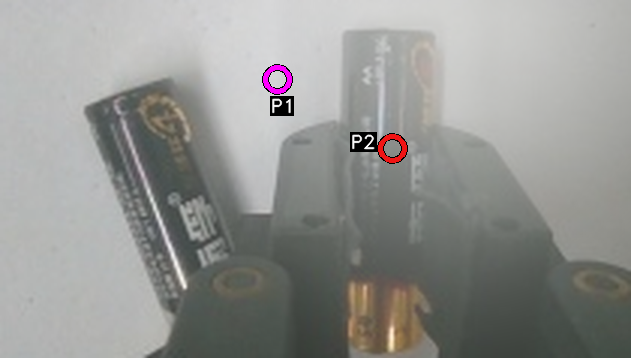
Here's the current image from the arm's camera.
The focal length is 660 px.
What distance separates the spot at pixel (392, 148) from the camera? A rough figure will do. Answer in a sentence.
From where the picture was taken, the spot at pixel (392, 148) is about 8 cm away.
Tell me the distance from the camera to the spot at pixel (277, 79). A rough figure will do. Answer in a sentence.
In camera coordinates, the spot at pixel (277, 79) has a depth of 11 cm.
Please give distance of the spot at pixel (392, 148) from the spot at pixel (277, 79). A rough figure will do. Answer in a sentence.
The estimated distance from the spot at pixel (277, 79) to the spot at pixel (392, 148) is 3 cm.
